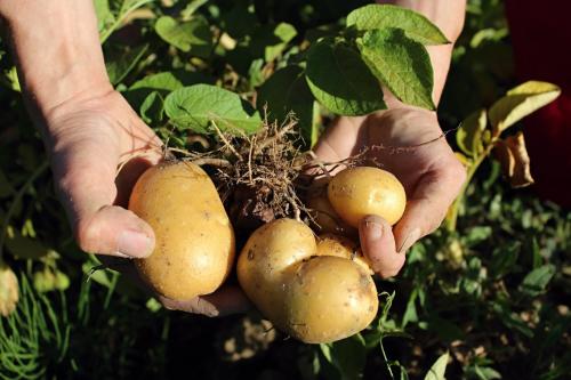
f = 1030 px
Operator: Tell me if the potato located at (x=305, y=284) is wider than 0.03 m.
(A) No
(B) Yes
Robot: B
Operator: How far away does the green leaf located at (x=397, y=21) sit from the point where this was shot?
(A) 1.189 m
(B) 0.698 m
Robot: B
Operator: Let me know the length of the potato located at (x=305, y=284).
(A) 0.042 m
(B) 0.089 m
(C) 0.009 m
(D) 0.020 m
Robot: B
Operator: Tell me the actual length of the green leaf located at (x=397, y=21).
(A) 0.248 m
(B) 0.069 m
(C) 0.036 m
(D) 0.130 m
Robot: B
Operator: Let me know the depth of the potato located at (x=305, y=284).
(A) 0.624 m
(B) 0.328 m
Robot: A
